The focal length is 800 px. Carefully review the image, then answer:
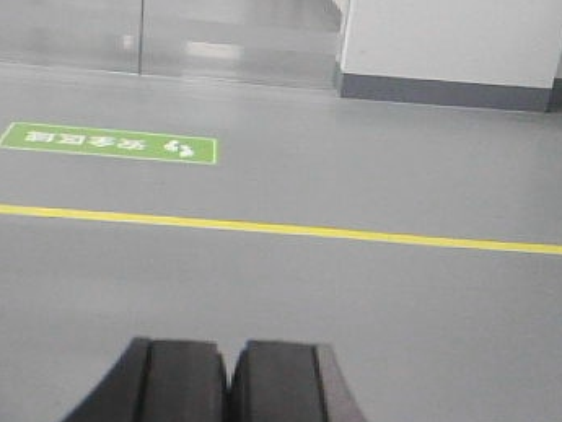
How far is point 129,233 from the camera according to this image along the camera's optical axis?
7.351 ft

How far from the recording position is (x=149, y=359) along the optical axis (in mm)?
111

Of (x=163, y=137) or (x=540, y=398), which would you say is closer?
(x=540, y=398)

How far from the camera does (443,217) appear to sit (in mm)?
2682

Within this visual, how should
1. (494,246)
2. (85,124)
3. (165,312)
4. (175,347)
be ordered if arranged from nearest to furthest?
(175,347), (165,312), (494,246), (85,124)

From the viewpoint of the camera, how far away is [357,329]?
6.593 ft

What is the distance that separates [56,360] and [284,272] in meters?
0.763

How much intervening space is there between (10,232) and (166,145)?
3.083 feet

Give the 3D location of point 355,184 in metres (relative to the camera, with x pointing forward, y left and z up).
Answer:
(2.844, -0.259, 0.091)

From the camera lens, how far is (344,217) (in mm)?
2589

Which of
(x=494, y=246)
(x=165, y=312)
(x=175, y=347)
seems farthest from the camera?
(x=494, y=246)

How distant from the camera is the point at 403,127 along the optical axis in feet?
11.736

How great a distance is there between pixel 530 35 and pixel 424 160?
98.5 centimetres

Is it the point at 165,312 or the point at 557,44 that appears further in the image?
the point at 557,44

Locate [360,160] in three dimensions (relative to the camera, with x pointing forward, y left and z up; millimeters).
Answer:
(3076, -298, 190)

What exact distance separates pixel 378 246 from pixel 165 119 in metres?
1.250

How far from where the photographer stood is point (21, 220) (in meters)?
2.235

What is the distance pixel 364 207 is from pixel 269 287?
682 millimetres

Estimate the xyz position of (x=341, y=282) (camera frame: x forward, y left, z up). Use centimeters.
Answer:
(220.5, -16.2, -19.5)

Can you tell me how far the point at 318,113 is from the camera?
3646 mm

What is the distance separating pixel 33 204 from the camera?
7.715 ft

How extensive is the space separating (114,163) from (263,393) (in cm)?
273.3

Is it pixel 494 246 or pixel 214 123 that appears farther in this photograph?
pixel 214 123
